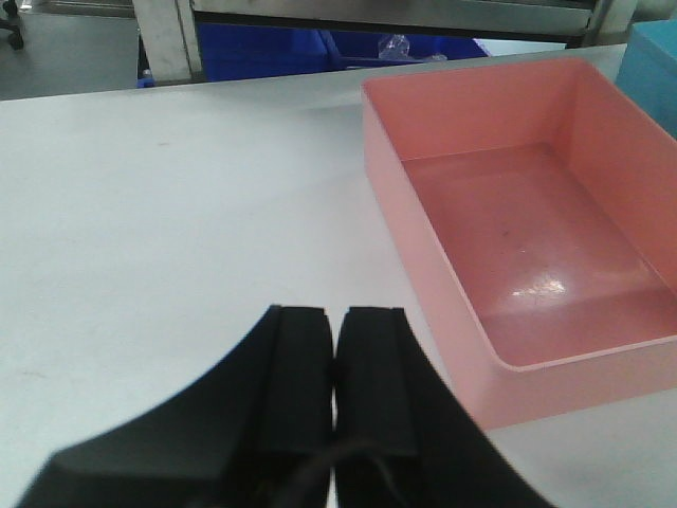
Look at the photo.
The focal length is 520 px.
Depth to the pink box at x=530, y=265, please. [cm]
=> 44.1 centimeters
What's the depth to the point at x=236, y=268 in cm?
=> 43.0 centimeters
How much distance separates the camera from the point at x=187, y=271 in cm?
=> 42.5 centimeters
